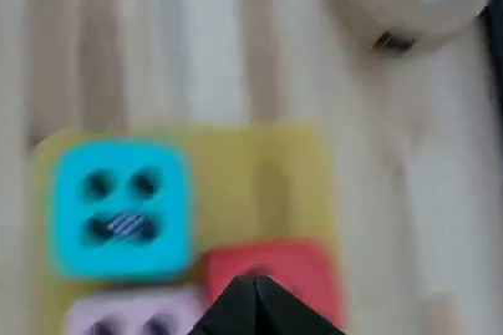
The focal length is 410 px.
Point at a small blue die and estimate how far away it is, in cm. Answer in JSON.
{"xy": [120, 239], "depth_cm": 22.6}
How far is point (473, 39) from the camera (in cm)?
36.5
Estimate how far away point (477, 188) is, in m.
0.346
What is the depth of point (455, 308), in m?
0.329
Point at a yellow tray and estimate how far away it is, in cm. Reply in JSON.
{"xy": [260, 171], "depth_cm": 32.7}
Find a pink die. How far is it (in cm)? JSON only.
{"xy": [126, 325], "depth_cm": 22.0}
